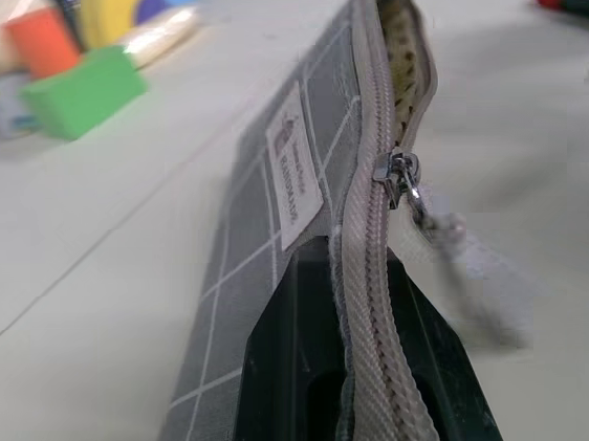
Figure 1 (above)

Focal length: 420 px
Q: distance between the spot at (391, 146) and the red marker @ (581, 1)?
31.6 cm.
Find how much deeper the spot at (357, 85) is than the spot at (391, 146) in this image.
2.2 cm.
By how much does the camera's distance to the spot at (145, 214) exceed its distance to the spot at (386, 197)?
17.3 cm.
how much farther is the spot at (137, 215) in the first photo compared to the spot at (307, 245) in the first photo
17.3 cm.
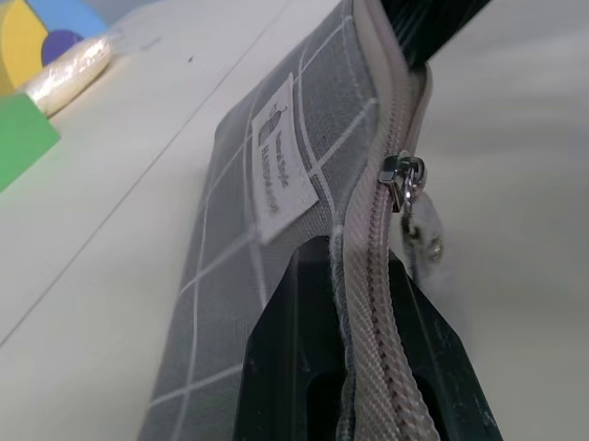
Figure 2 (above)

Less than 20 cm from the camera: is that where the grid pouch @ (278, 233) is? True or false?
True.
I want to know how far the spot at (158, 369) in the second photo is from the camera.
15.3 cm.
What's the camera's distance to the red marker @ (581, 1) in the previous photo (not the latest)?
29.6 cm.
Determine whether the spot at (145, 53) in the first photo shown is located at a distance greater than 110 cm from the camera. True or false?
False.
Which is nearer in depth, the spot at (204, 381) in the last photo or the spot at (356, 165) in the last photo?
The spot at (356, 165) in the last photo.
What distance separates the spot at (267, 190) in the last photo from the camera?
12.9 cm.
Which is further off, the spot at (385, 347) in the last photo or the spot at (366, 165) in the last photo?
The spot at (366, 165) in the last photo.
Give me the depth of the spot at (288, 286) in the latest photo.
7.2 cm.
